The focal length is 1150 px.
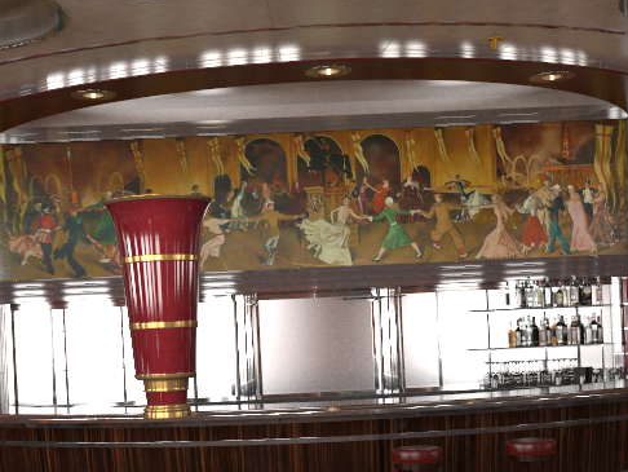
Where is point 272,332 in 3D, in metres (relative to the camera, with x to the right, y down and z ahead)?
(-0.42, 0.96, 11.32)

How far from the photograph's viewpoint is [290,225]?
1122cm

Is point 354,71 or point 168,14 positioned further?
point 354,71

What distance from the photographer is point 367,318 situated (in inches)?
449

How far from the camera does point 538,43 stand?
28.2 ft

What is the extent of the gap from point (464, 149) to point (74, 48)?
4634mm

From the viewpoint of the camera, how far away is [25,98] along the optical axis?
9.18 meters

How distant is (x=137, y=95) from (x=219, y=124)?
1.99 metres

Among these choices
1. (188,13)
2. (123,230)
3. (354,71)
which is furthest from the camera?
(354,71)

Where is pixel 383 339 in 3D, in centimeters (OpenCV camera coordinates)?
(68, 101, 1121)

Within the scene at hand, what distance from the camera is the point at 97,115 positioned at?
11138 millimetres

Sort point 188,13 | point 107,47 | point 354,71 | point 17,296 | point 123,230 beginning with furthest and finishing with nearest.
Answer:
point 17,296 → point 354,71 → point 107,47 → point 188,13 → point 123,230

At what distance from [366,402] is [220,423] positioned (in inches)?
42.0

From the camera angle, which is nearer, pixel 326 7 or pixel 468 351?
pixel 326 7

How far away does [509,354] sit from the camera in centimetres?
1145

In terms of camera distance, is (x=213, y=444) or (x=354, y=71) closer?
(x=213, y=444)

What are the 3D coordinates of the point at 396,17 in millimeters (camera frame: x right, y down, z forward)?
(534, -1422, 7711)

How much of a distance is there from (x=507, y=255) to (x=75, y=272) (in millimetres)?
4213

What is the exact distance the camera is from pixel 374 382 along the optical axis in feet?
37.2

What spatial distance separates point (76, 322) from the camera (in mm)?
11203

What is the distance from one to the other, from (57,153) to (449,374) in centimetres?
441

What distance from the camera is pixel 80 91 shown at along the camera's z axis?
9.02 m

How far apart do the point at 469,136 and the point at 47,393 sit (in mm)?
4858
